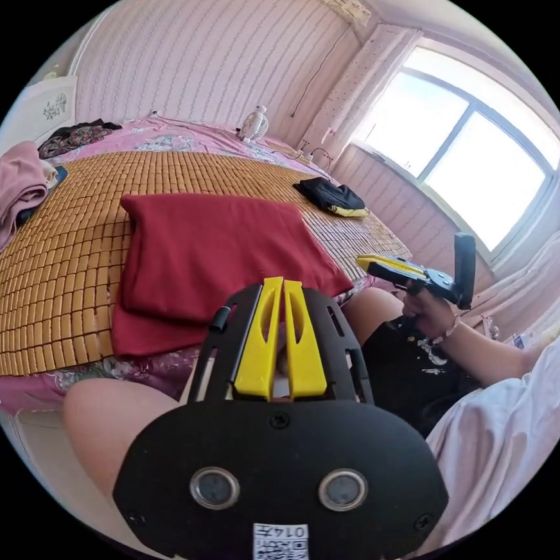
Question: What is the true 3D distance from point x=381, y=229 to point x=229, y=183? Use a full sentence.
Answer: The actual distance between point x=381, y=229 and point x=229, y=183 is close to 37.5 in.

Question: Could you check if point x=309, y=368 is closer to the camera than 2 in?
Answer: no

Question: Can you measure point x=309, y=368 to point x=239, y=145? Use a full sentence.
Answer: Taking depth into account, point x=309, y=368 and point x=239, y=145 are 57.0 in apart.

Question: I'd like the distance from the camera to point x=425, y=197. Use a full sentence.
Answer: Point x=425, y=197 sits 50.1 in from the camera.

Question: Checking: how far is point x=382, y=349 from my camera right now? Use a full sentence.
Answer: The range from the camera to point x=382, y=349 is 13.3 in.

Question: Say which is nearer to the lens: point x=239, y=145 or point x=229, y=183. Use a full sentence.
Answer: For point x=239, y=145 versus point x=229, y=183, closer to the camera is point x=229, y=183.

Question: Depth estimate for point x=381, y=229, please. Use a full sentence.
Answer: Point x=381, y=229 is at a depth of 40.9 in.

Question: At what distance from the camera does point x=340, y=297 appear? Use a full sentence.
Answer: The image puts point x=340, y=297 at a depth of 20.0 in.

